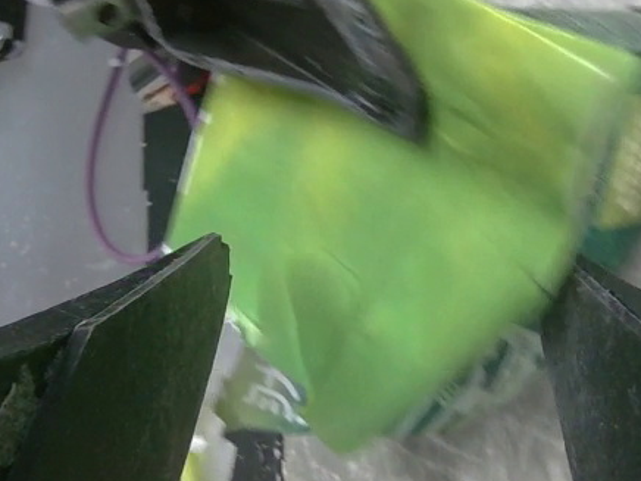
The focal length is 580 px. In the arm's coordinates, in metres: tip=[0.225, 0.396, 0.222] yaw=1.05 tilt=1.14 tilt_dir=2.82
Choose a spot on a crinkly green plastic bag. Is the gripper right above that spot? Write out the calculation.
Crinkly green plastic bag: pixel (390, 255)
Going straight down, the gripper lands at: (378, 251)
Error right in the image: about 0.009 m
Error up in the image: about -0.003 m
Image right, in the arm's axes = (cos(yaw), sin(yaw)) = (cos(1.05), sin(1.05)) = (0.498, 0.867)
Image up, in the arm's axes = (-sin(yaw), cos(yaw)) = (-0.867, 0.498)
Move = error right * image right + error up * image up = 0.009 * (0.498, 0.867) + (-0.003) * (-0.867, 0.498) = (0.007, 0.006) m
Target = tip + move = (0.225, 0.396) + (0.007, 0.006) = (0.232, 0.402) m
Distance to move = sqrt(0.007^2 + 0.006^2) = 0.009 m
Lined up (within 0.02 m)? 0.009 < 0.02, so yes
